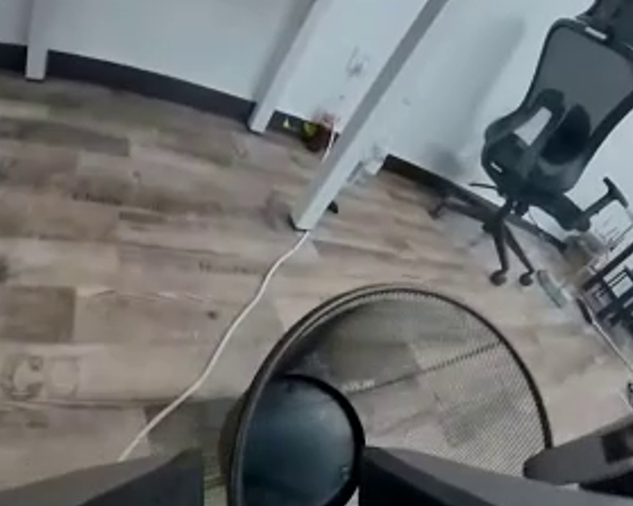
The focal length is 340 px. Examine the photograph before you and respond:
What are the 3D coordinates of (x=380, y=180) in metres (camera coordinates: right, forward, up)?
(0.276, 1.485, 0.317)

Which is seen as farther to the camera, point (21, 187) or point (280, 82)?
point (280, 82)

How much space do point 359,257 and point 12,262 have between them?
31.50 inches

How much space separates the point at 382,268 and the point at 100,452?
819mm

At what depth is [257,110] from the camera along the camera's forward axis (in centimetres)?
114.3

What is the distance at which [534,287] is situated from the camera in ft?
5.74

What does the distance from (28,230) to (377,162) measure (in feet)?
3.83

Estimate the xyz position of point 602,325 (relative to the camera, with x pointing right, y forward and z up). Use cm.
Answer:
(220.1, 221.0, -49.9)

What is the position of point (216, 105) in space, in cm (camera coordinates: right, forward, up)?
(-33.0, 110.0, 50.7)

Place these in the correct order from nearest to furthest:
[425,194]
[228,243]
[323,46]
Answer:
[228,243], [323,46], [425,194]

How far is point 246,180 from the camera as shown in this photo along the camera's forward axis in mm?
929

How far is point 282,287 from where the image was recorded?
712 millimetres

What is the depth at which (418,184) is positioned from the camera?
1.75m

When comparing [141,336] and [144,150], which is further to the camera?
[144,150]

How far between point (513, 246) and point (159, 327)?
5.360 ft

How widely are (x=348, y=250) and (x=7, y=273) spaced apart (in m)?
0.78

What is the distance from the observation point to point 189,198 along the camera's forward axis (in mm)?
753

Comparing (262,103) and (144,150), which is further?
(262,103)

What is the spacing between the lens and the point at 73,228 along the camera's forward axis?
53.3 centimetres

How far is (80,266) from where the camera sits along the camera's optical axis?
0.49m

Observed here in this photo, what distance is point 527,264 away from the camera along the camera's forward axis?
63.22 inches

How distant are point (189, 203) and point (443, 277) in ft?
2.83

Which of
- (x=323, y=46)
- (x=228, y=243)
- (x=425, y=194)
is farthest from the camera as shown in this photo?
(x=425, y=194)
